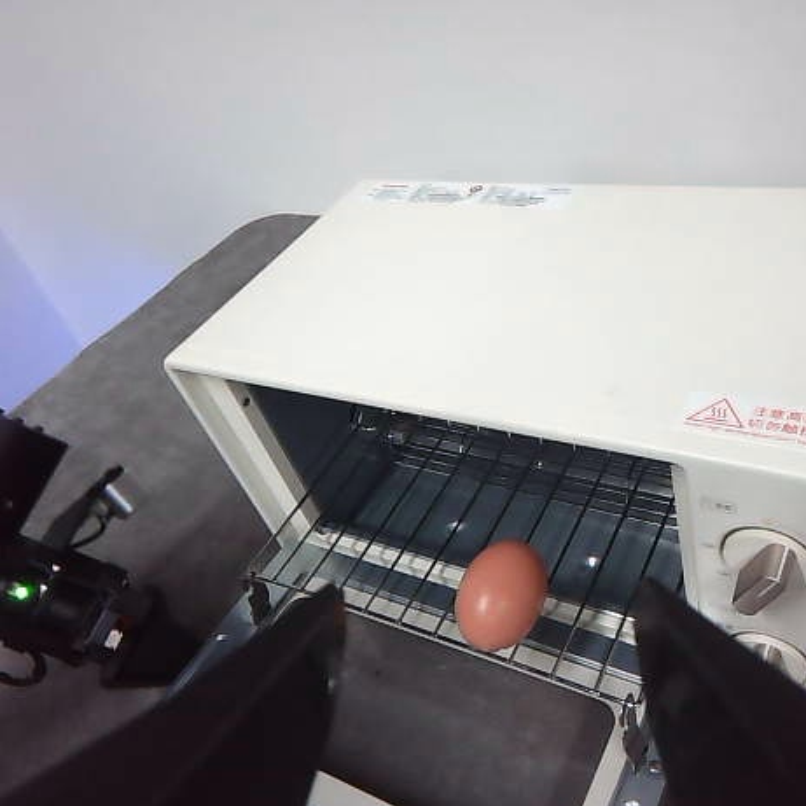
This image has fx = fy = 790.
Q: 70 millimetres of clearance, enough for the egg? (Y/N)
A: Y
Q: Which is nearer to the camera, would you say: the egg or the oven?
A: the oven
